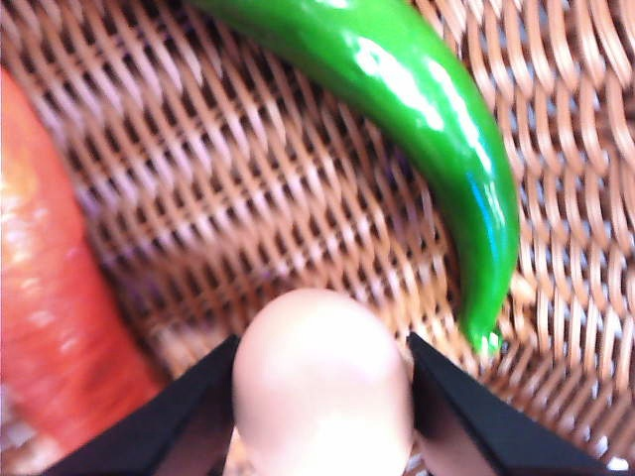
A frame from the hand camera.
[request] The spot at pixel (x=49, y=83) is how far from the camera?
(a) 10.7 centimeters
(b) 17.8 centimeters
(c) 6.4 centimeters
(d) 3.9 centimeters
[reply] a
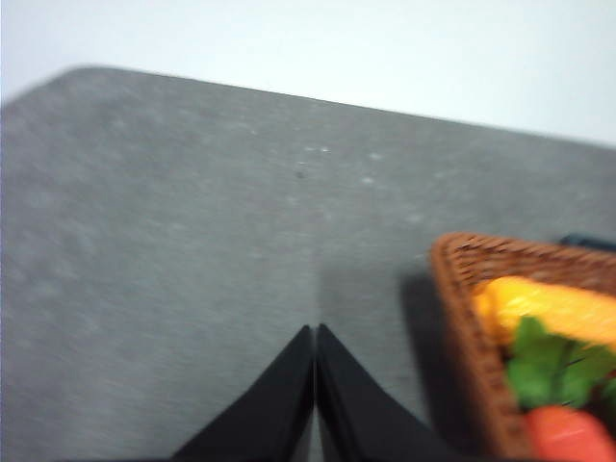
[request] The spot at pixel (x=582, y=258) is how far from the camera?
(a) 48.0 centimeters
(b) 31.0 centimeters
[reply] b
